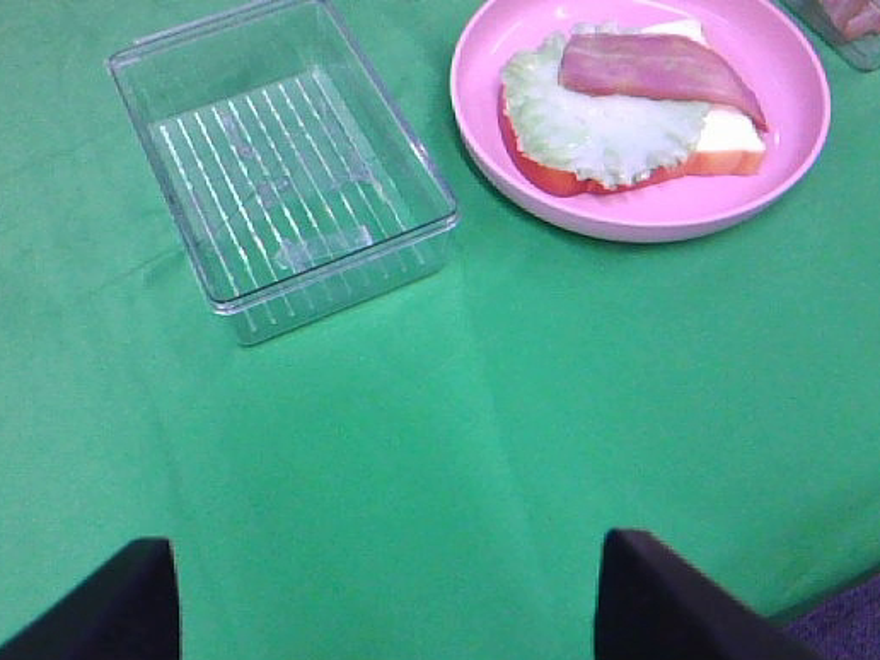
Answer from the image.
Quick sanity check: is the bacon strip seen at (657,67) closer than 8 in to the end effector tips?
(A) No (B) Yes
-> (A) No
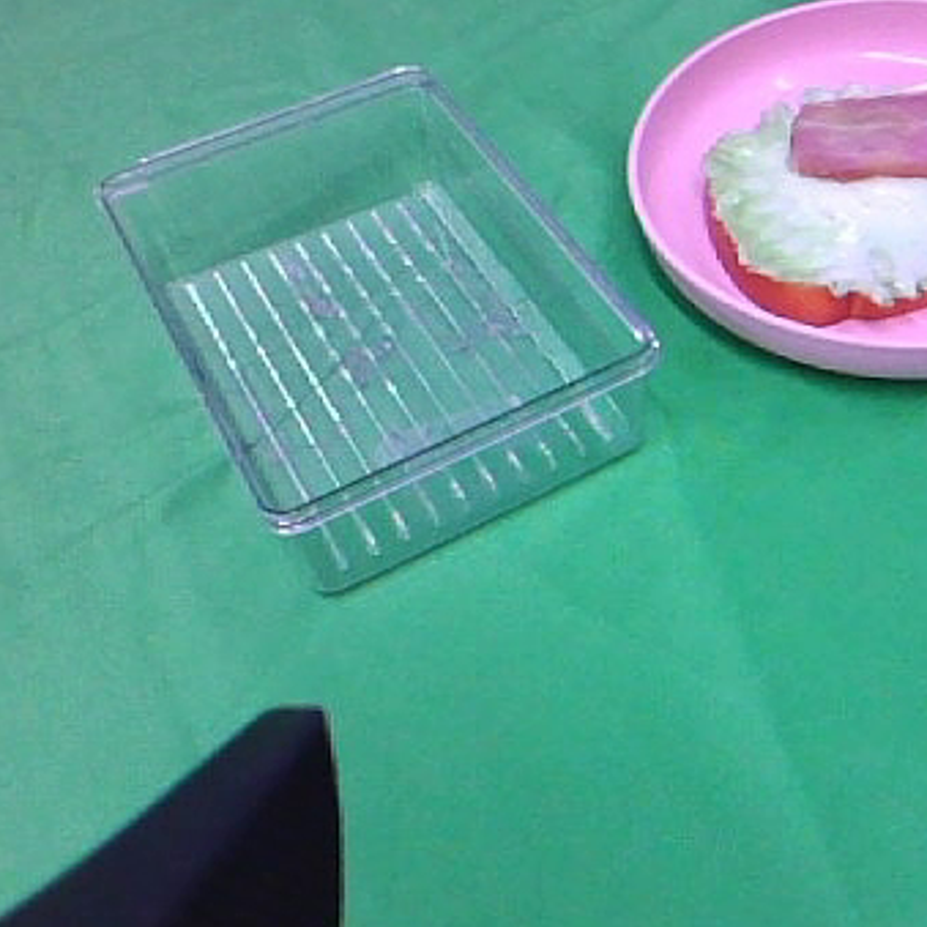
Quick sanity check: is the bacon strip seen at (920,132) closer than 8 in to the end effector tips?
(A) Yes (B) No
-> (B) No
